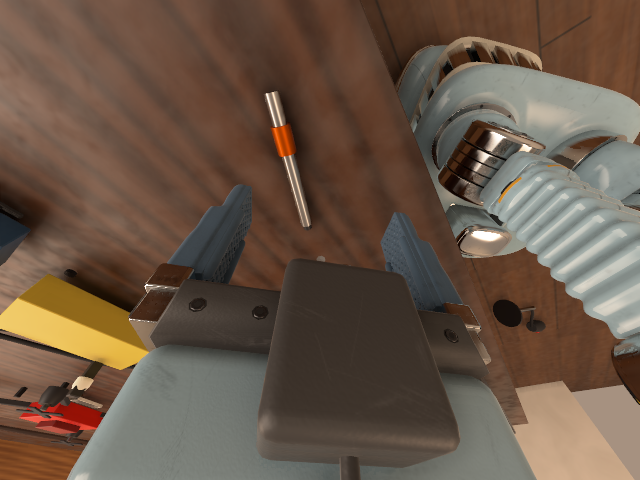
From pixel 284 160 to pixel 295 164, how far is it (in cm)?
1.3

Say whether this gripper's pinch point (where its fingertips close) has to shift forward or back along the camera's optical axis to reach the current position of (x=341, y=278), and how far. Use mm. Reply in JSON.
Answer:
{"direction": "back", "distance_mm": 104}

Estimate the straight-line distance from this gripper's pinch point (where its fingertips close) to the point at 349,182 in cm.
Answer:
14.9

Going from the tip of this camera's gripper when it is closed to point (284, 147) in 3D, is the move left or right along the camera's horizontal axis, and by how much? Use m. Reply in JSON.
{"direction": "left", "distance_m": 0.040}

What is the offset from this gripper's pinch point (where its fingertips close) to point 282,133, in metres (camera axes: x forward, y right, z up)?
(0.079, -0.040, 0.095)

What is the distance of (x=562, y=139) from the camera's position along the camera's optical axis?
52.1 cm

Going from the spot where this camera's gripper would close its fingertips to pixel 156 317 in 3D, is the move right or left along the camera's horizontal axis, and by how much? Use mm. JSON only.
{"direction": "left", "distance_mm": 52}

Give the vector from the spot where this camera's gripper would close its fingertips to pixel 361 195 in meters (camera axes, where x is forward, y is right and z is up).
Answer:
(0.143, 0.054, 0.043)

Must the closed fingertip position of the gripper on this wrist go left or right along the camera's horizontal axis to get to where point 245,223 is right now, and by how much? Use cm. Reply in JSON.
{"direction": "left", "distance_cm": 4.7}

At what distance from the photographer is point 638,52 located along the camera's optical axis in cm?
79.3

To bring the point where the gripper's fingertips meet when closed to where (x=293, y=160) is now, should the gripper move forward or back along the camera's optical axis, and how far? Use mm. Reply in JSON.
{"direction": "forward", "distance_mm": 102}

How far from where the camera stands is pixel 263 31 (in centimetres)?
20.1

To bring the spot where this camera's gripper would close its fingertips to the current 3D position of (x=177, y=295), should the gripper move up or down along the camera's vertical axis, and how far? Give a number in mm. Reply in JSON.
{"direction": "down", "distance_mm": 33}

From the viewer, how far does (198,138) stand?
25.9 centimetres

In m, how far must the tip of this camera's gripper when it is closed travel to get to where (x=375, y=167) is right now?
0.154

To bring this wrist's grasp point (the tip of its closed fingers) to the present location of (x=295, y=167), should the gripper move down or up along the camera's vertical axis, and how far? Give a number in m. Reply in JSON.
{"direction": "up", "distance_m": 0.069}

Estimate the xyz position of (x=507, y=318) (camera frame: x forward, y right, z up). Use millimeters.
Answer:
(1625, 1347, -564)

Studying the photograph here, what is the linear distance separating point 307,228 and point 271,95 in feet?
0.532

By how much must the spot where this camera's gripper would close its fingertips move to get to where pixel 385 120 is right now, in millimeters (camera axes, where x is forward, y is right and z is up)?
(86, 69, 112)
